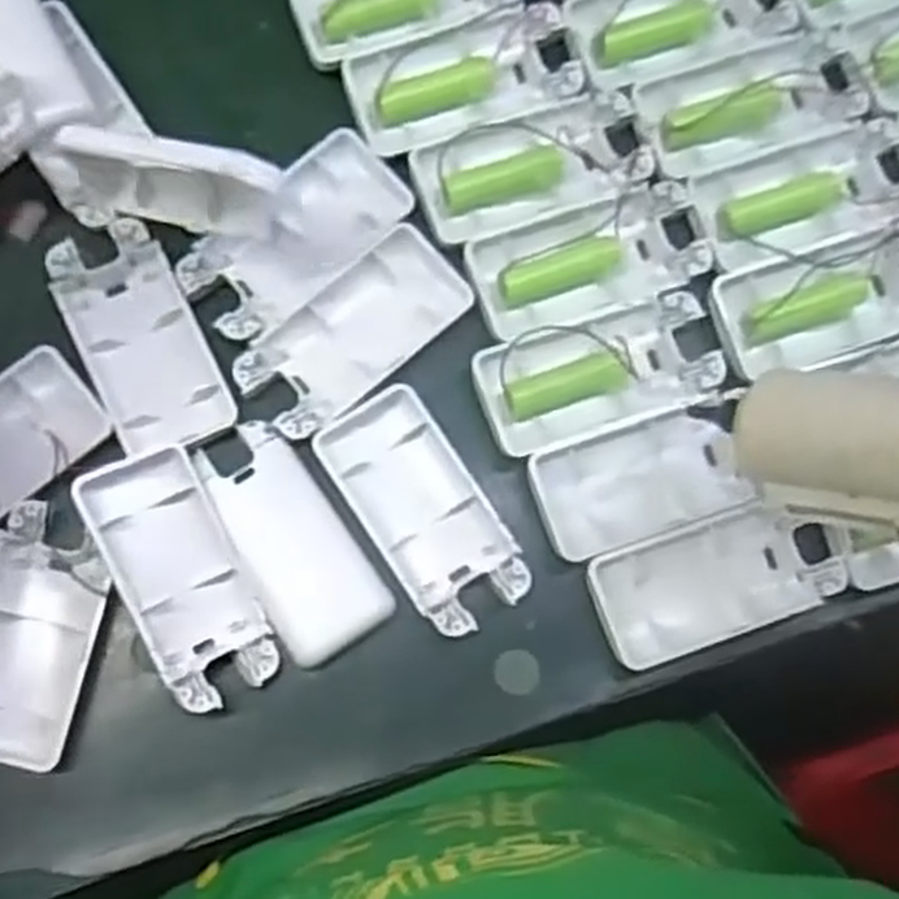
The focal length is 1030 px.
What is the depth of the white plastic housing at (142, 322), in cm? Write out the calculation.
Opposite edges: (112, 223), (211, 438)
True size ≈ 9.4 cm
Size in pixels = √((211 - 112)² + (438 - 223)²) = 237 px
Depth = focal length · true size / size in pixels = 1030 · 9.4 / 237 = 40.9 cm
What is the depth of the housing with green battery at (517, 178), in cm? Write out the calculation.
Opposite edges: (422, 201), (634, 134)
True size ≈ 9.1 cm
Size in pixels = √((634 - 422)² + (201 - 134)²) = 222 px
Depth = focal length · true size / size in pixels = 1030 · 9.1 / 222 = 42.2 cm
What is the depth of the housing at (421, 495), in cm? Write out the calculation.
Opposite edges: (336, 421), (477, 629)
True size ≈ 9.8 cm
Size in pixels = √((477 - 336)² + (629 - 421)²) = 251 px
Depth = focal length · true size / size in pixels = 1030 · 9.8 / 251 = 40.2 cm
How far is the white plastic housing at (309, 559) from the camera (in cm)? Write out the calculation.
Opposite edges: (238, 428), (374, 629)
True size ≈ 9.3 cm
Size in pixels = √((374 - 238)² + (629 - 428)²) = 243 px
Depth = focal length · true size / size in pixels = 1030 · 9.3 / 243 = 39.4 cm
